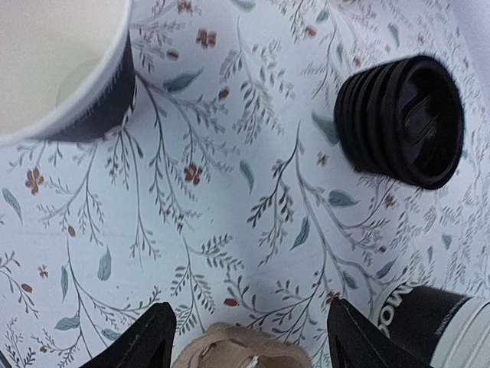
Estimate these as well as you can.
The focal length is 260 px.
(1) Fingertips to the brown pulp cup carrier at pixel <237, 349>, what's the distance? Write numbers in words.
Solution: seven centimetres
